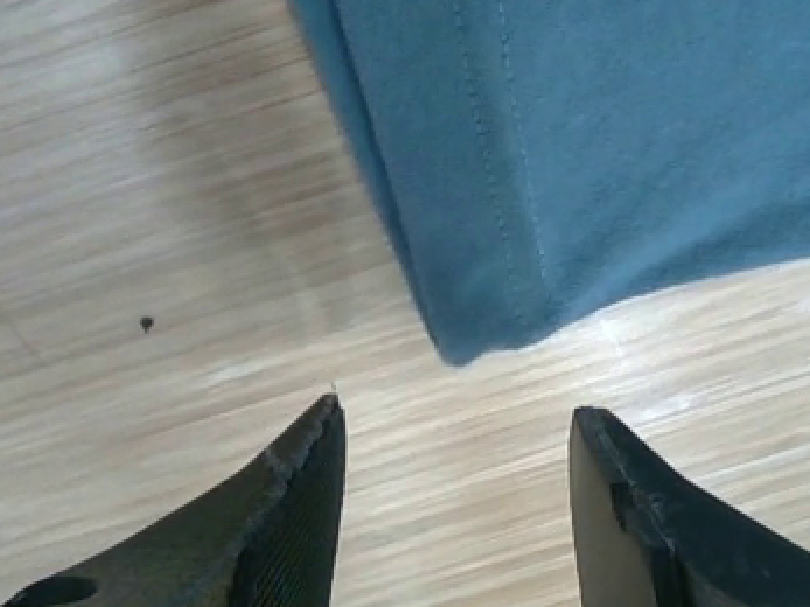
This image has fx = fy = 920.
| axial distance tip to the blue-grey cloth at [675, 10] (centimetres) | 3.5 |
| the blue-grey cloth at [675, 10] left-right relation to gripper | right |
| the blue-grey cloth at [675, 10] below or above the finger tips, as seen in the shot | above |
